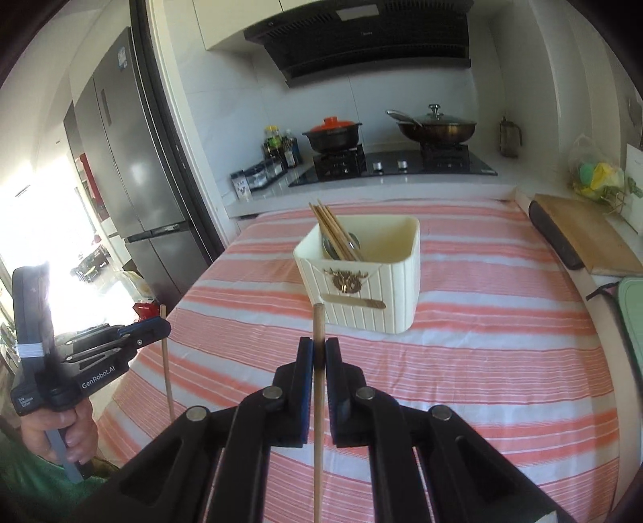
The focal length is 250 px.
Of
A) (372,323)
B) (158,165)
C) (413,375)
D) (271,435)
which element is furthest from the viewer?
(158,165)

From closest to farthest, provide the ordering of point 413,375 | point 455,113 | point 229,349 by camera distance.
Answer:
point 413,375
point 229,349
point 455,113

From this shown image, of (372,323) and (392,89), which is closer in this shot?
(372,323)

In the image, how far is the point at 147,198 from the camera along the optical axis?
0.933 m

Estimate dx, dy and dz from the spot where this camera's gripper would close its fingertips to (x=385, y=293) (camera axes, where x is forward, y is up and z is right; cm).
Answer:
(16.6, 1.8, 8.3)

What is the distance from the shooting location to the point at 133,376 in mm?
372

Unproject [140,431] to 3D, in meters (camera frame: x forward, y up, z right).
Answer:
(0.270, -0.254, -0.294)

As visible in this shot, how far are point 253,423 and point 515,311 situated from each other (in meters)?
0.403

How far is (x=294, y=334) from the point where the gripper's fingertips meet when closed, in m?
0.267

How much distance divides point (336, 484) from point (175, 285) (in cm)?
144.4

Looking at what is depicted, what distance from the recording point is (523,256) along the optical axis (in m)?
0.372

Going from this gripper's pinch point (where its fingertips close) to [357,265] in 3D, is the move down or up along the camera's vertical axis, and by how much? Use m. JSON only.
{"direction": "up", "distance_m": 0.051}

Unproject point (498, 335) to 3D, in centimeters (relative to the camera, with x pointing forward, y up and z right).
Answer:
(27.7, -8.2, 25.8)

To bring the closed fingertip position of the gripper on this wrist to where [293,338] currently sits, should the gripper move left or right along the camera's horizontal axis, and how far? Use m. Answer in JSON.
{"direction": "left", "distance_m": 0.039}

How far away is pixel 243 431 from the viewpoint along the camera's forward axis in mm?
61

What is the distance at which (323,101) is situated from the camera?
102.0 centimetres

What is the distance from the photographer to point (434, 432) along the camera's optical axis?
6.0 centimetres

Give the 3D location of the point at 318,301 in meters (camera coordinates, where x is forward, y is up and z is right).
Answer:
(0.362, -0.034, 0.002)

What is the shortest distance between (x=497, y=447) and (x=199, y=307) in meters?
0.583

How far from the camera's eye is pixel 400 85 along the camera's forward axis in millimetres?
854

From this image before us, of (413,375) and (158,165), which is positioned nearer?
(413,375)

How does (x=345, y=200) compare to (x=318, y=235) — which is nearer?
(x=318, y=235)

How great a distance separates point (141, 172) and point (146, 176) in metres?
0.041

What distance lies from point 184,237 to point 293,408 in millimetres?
1137

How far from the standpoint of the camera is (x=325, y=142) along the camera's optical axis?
865 millimetres

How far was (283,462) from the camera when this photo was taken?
0.227m

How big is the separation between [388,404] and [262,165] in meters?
1.057
